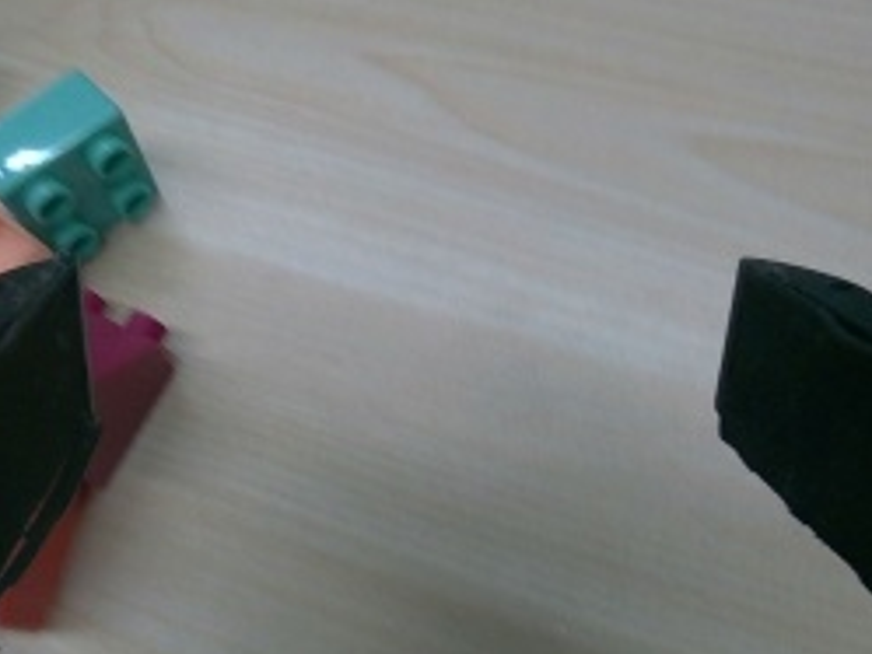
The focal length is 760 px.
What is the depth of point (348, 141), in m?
0.197
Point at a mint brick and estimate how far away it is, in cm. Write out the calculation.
Location: (64, 162)
Opposite edges: (19, 105), (115, 225)
Apparent size = sqrt((115 - 19)**2 + (225 - 105)**2) = 154 px
Physical size ~ 3.5 cm
Distance = focal length * physical size / apparent size = 760 * 3.5 / 154 = 17.3 cm
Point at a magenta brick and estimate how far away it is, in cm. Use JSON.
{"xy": [127, 368], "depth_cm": 14.7}
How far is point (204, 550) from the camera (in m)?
0.148
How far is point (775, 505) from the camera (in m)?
0.145
